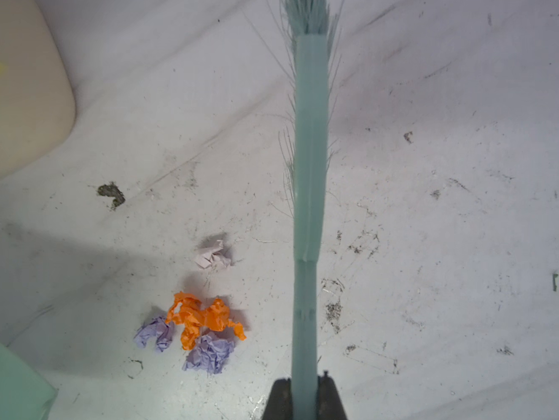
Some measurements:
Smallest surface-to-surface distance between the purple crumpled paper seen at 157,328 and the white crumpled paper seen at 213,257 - 65 mm
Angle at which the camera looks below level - 79°
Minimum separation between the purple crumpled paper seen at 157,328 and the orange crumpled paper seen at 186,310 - 10 mm
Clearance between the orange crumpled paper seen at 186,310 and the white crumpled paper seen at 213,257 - 26 mm
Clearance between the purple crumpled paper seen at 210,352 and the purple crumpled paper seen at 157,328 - 23 mm
